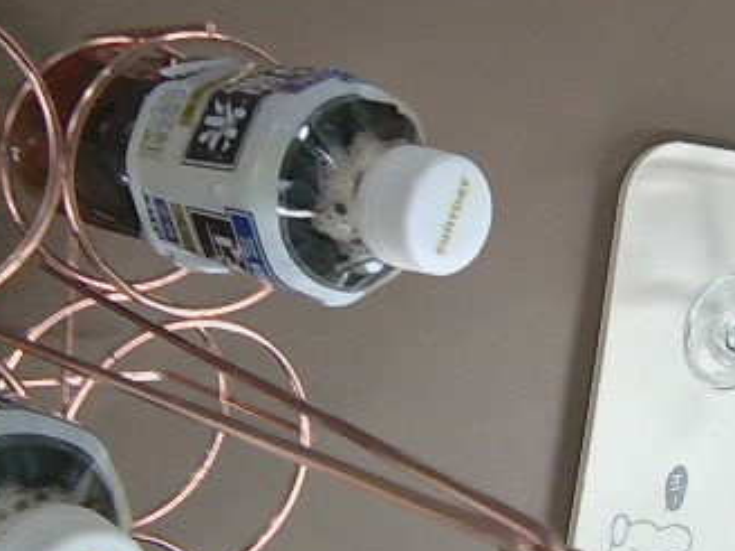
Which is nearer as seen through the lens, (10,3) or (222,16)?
(10,3)

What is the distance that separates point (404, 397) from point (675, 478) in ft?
0.63

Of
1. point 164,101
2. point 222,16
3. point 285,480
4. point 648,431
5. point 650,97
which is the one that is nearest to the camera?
point 164,101

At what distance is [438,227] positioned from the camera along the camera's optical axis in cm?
26.1

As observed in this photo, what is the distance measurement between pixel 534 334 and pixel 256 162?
301 mm

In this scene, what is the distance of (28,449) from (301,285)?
0.262 ft

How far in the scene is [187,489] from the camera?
48.3 cm

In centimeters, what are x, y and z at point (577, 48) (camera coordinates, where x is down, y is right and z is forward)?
(-11.8, 10.9, 53.2)

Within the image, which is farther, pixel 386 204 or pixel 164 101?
pixel 164 101

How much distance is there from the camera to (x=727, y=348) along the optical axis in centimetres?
60.1

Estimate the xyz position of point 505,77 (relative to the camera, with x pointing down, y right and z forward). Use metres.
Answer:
(-0.100, 0.069, 0.518)

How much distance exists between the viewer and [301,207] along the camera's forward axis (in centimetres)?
28.0

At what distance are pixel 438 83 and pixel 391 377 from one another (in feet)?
0.48

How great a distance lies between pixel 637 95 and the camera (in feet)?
1.81

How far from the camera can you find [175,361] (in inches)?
18.84

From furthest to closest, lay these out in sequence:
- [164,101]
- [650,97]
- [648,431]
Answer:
[648,431]
[650,97]
[164,101]

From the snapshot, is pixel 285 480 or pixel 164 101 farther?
pixel 285 480

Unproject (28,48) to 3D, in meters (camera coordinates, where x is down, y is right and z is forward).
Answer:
(-0.091, -0.135, 0.432)

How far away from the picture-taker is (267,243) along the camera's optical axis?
28.6 centimetres

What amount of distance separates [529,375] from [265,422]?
5.73 inches

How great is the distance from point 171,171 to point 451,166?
0.303 feet

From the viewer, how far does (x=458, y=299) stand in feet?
1.73

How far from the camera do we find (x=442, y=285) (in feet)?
1.72
